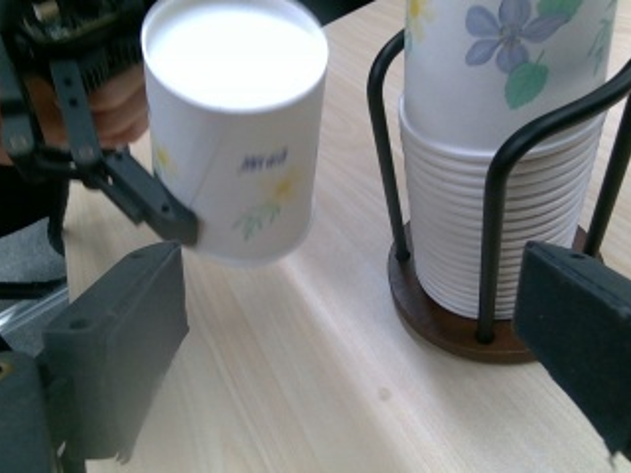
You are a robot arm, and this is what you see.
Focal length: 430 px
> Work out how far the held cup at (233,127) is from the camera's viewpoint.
~11.9 centimeters.
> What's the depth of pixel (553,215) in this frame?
~16.0 centimeters.
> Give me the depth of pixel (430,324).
~21.3 centimeters.
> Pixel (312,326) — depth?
~24.3 centimeters.
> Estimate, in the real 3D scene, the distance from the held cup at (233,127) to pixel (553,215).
~12.1 centimeters.
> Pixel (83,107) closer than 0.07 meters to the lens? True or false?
False.
